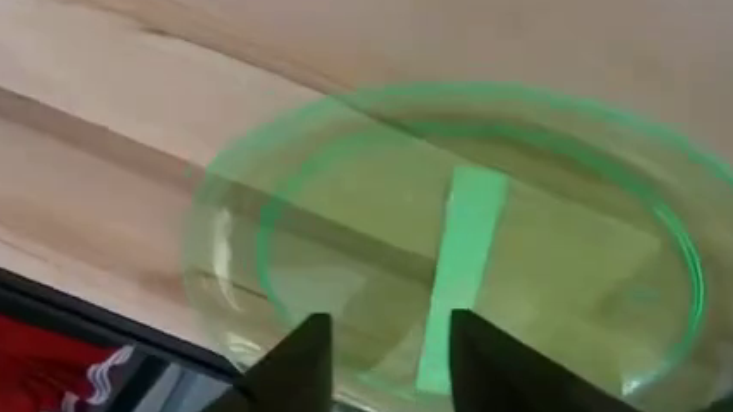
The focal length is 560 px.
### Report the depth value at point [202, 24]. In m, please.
Maybe 0.129 meters.

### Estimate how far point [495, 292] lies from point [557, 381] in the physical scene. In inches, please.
Roughly 3.1 inches in a straight line.

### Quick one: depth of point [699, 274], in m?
Looks like 0.139 meters.

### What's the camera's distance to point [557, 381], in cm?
The camera is 7.5 centimeters from point [557, 381].

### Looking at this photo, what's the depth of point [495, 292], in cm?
That's 15.2 centimeters.

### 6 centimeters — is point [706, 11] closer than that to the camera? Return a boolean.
False

